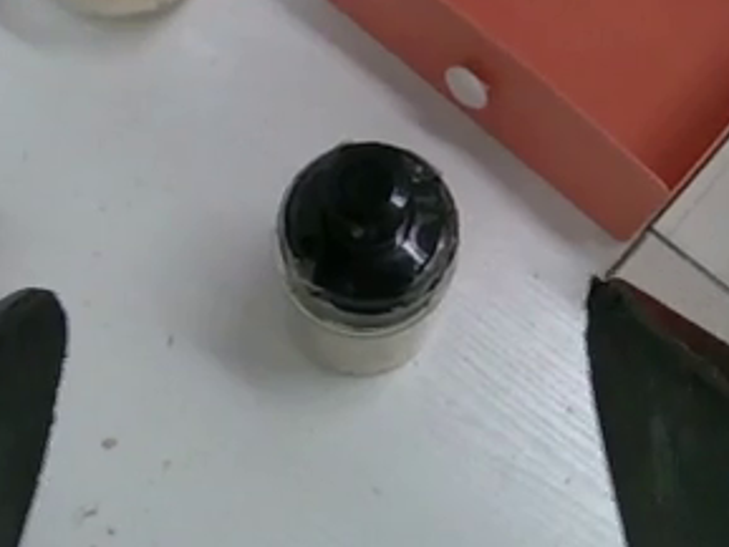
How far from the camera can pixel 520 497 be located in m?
0.393

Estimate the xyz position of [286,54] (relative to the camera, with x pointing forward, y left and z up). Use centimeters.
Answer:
(44.4, 3.5, 9.9)

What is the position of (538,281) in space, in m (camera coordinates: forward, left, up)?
(0.417, -0.072, -0.003)

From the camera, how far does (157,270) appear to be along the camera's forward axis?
0.414 metres

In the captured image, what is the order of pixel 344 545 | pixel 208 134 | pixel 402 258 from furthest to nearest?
pixel 208 134 > pixel 344 545 > pixel 402 258

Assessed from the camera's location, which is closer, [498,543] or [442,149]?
[498,543]

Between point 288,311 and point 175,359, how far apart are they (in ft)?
0.161

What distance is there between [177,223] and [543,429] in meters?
0.171

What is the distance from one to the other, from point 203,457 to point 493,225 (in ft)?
0.496

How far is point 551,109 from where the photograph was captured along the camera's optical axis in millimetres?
379

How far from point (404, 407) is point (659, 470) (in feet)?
0.935

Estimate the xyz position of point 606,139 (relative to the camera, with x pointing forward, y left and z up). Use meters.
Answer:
(0.365, -0.089, 0.049)

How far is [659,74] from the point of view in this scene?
0.444 metres

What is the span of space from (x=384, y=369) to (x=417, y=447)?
3.3cm

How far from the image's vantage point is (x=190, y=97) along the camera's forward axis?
0.436 m

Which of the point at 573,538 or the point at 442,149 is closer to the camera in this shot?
the point at 573,538

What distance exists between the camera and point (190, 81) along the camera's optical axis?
1.439 ft

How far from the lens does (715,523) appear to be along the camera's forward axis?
0.101 metres

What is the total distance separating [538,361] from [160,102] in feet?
0.646

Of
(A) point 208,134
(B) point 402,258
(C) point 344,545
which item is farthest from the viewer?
(A) point 208,134

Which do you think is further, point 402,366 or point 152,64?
point 152,64

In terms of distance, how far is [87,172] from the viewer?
16.74 inches

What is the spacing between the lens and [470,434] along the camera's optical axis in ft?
1.309
